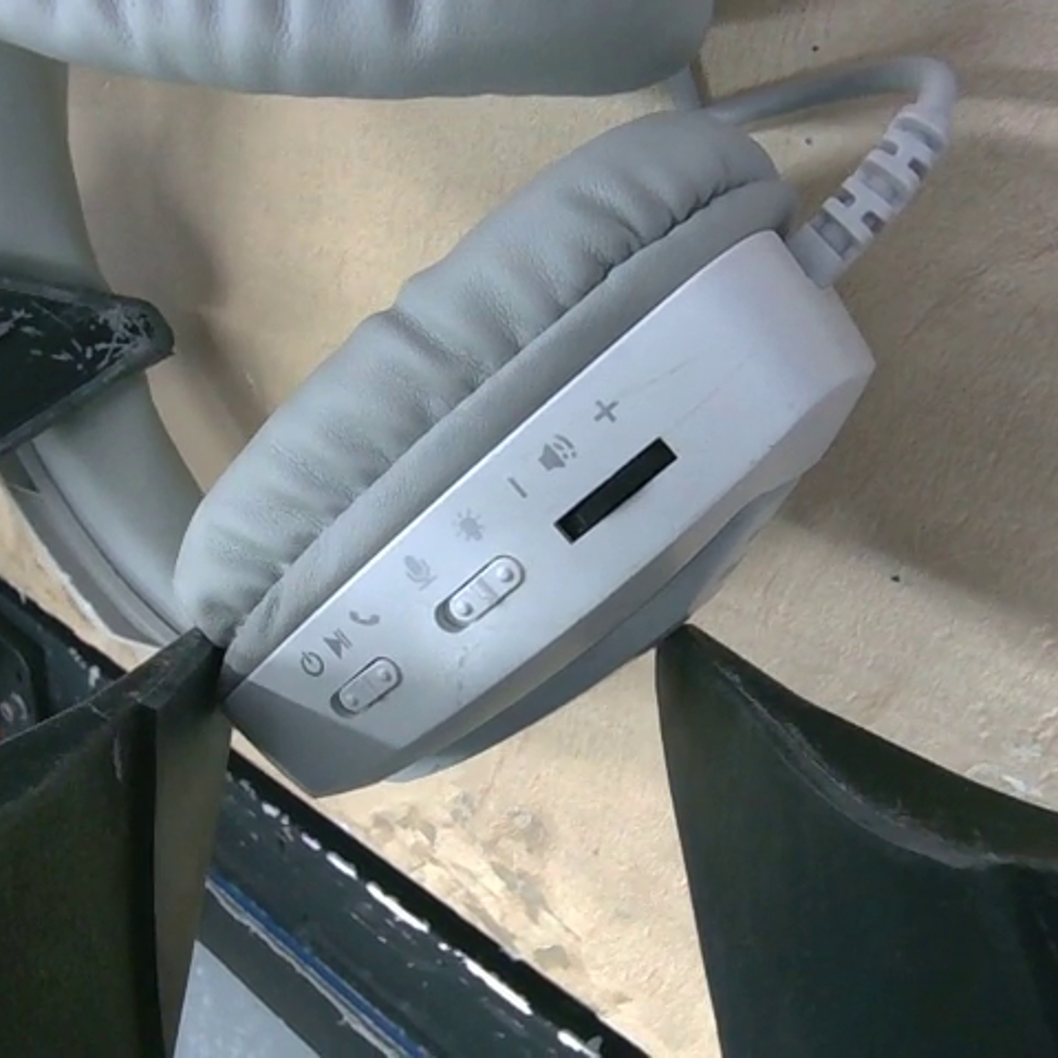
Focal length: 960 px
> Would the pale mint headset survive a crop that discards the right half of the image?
Yes.
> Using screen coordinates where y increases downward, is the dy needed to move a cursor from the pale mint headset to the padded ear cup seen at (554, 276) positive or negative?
Negative.
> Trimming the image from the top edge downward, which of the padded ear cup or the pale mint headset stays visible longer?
The pale mint headset.
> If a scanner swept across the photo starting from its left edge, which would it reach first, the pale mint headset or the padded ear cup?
The pale mint headset.
